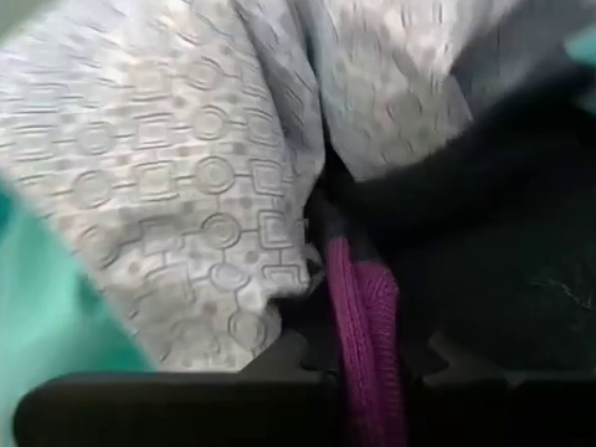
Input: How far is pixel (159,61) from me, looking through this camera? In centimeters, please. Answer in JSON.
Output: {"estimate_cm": 10.0}
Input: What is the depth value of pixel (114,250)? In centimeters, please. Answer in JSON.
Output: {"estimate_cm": 9.0}
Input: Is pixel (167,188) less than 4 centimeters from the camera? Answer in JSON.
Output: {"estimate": false}
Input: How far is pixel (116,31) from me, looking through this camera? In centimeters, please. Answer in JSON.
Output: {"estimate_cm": 10.4}
